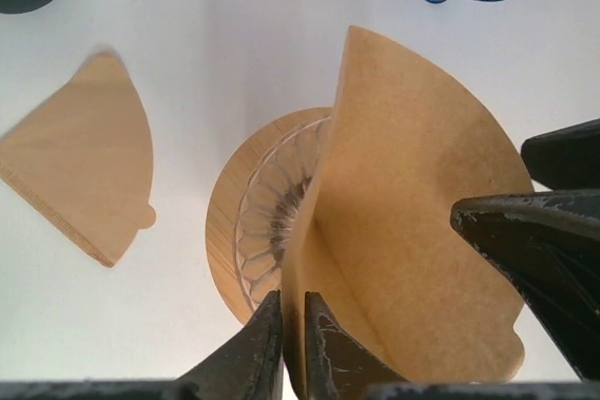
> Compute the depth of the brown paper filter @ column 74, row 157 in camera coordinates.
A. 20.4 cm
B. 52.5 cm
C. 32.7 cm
C
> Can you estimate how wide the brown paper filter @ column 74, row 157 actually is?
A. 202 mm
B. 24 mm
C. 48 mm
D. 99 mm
D
